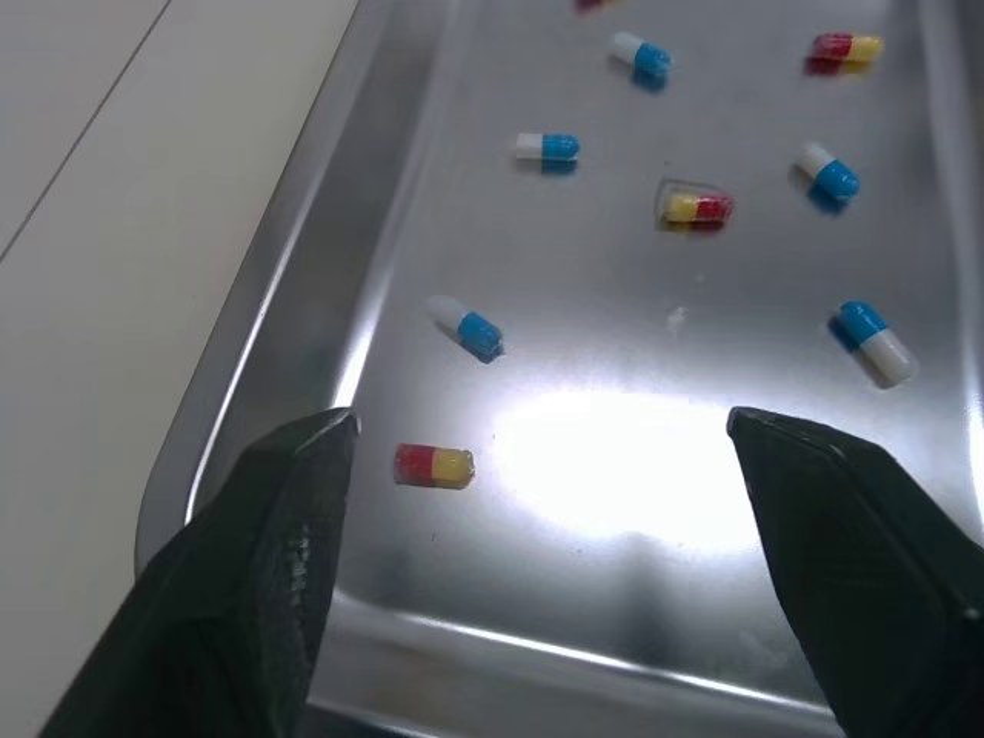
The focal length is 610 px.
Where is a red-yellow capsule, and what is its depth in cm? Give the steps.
Pixel: (434, 463)
Endpoints: (393, 463), (475, 471)
Span in pixels = sqrt((475 - 393)**2 + (471 - 463)**2) = 82 px
Actual span ~ 2.1 cm
Depth = focal length * actual span / span in pixels = 610 * 2.1 / 82 = 15.6 cm
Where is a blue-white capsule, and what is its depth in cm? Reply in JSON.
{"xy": [466, 328], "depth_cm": 16.7}
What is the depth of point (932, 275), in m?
0.168
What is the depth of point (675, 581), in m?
0.139
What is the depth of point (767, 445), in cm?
9.1
